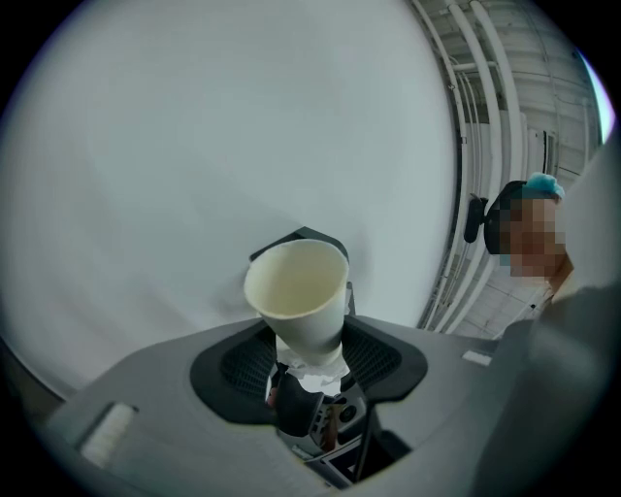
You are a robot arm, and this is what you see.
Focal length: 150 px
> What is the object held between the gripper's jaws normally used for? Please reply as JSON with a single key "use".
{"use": "holding drinks"}
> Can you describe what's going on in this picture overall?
A wide fisheye view looks out over a gripper whose dark, textured fingers are holding an empty-looking cream-coloured cup. Most of the background is a plain pale surface, with white pipes and panelling along the right. A person with a pixelated face and something blue on their head is visible at the right side.
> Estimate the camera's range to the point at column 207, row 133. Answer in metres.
The depth of the point at column 207, row 133 is 0.137 m.
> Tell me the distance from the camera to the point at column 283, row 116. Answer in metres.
As far as I can tell, the point at column 283, row 116 is 0.179 m from the camera.
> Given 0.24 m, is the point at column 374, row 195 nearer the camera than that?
no
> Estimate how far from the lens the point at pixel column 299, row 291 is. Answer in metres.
Measured from the camera, the point at pixel column 299, row 291 is 0.087 m away.
